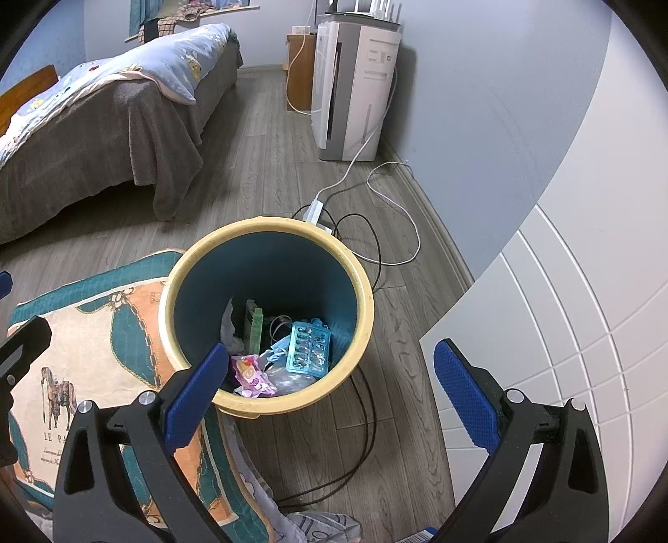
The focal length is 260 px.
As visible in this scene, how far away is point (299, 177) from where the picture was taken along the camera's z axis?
86.2 cm

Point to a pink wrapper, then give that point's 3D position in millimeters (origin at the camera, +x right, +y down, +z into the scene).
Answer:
[251,372], at (-115, 145, 343)

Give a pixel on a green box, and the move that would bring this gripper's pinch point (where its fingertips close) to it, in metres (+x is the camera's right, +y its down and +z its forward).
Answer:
(255,330), offset (-0.126, 0.059, 0.277)

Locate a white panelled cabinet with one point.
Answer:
(564,318)

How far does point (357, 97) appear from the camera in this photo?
0.738 meters

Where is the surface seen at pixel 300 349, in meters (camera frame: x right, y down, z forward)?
(-0.049, 0.123, 0.402)

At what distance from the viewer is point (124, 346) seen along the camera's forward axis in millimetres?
243

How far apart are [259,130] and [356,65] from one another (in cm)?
63.6

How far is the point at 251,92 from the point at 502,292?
2.076 meters

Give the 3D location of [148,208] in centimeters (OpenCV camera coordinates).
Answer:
(-64.3, -22.7, 71.9)

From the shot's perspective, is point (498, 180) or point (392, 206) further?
point (392, 206)

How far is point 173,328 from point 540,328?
0.423m

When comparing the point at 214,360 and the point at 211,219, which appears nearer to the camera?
the point at 214,360

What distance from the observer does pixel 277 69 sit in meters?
2.177

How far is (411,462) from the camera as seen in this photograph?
387 millimetres

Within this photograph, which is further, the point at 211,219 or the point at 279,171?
the point at 279,171

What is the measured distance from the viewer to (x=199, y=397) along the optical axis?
0.251ft

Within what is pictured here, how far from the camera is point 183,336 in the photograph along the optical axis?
0.271m

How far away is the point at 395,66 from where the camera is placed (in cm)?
71.1

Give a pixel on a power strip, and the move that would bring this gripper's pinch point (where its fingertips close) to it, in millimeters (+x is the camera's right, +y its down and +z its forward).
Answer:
(314, 209), offset (-44, -204, 534)

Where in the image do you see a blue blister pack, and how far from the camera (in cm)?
(310,347), 41.0 cm

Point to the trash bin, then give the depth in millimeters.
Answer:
(368, 309), 285 millimeters

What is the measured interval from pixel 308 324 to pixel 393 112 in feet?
2.850
